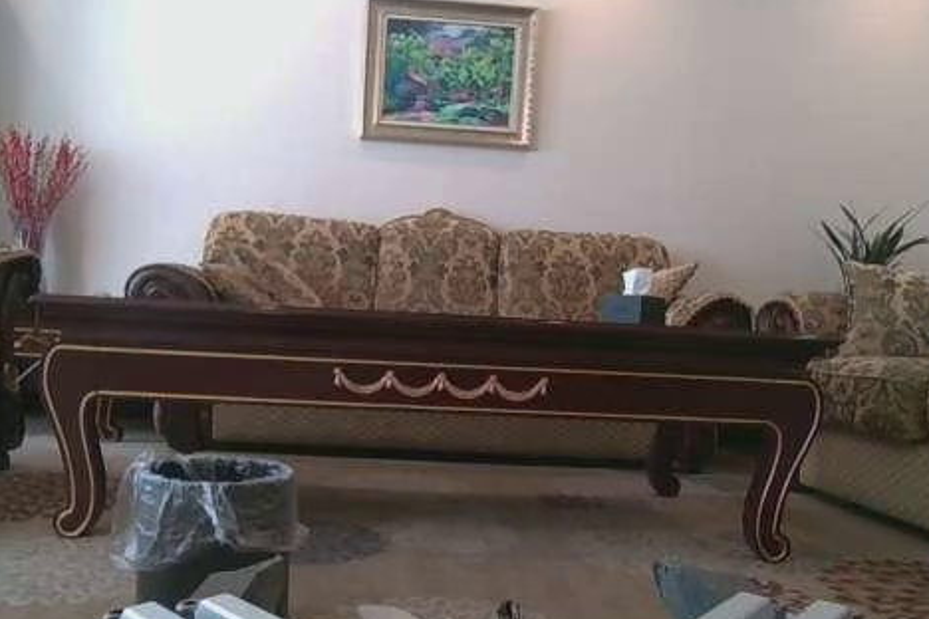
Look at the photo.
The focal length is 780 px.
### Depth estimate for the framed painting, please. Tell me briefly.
Maybe 3.6 metres.

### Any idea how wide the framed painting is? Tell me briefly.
Around 0.8 metres, I'd say.

